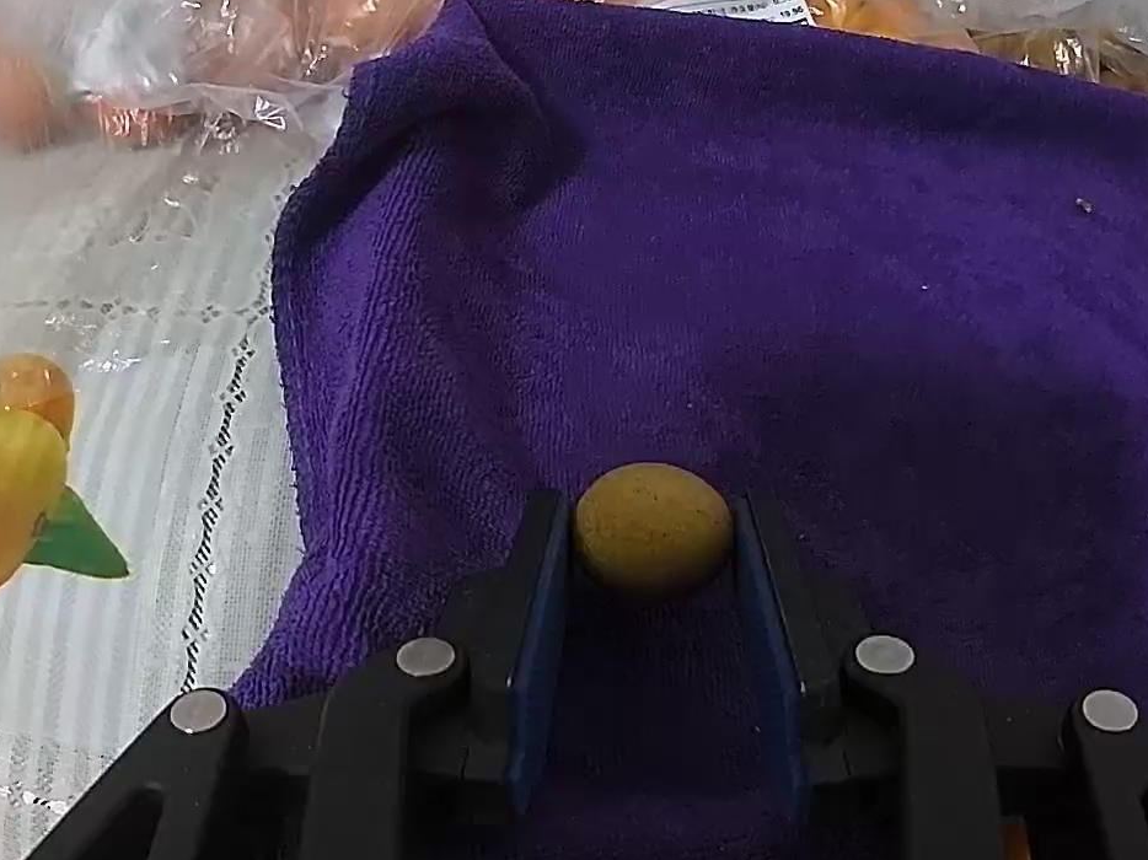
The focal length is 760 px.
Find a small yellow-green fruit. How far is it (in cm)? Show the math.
Position in the image: (652, 528)
Edge pixels: (653, 463), (653, 594)
Apparent span = 594 − 463 = 131 px
True span ≈ 2.0 cm
Distance from the camera = focal length × true span / apparent span = 760 × 2.0 / 131 = 11.6 cm
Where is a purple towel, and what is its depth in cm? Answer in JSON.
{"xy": [824, 305], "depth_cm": 18.5}
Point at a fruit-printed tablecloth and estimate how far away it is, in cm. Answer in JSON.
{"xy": [49, 637], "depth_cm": 10.5}
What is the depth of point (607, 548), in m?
0.111
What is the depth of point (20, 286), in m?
0.156
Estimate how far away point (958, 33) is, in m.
0.251
